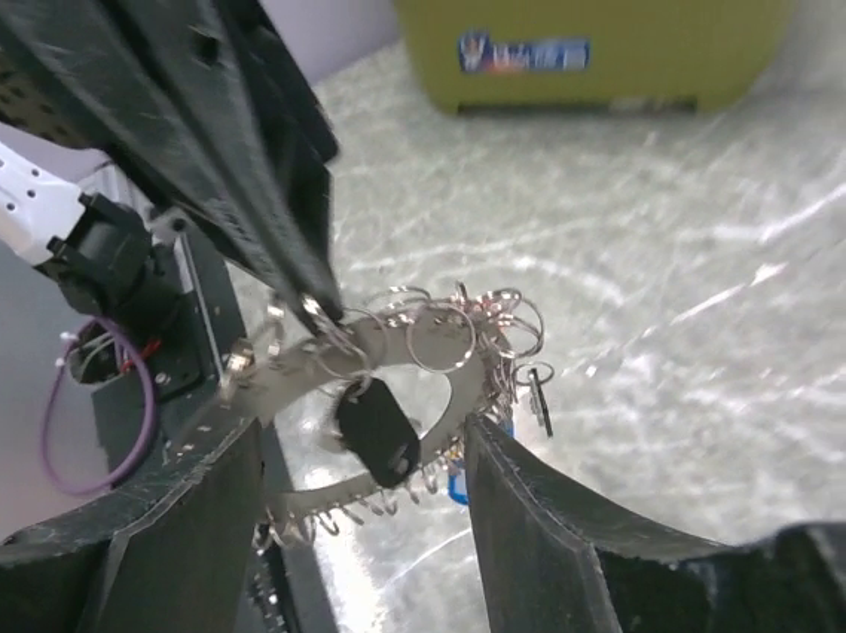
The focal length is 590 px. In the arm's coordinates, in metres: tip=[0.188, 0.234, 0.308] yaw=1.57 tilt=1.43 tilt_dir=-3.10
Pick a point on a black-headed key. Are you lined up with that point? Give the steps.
Black-headed key: at (375, 430)
Where the gripper would land if it went straight down: (399, 479)
Offset right in the image ≈ -0.005 m
Offset up in the image ≈ 0.012 m
Image right, in the arm's axes = (cos(yaw), sin(yaw)) = (cos(1.57), sin(1.57)) = (0.001, 1.000)
Image up, in the arm's axes = (-sin(yaw), cos(yaw)) = (-1.000, 0.001)
Move = offset right * image right + offset up * image up = -0.005 * (0.001, 1.000) + 0.012 * (-1.000, 0.001) = (-0.012, -0.005) m
Goal = tip + move = (0.188, 0.234) + (-0.012, -0.005) = (0.176, 0.229) m
Distance to move = sqrt((-0.012)^2 + (-0.005)^2) = 0.013 m
Lined up (within 0.02 m)? 0.013 < 0.02, so yes
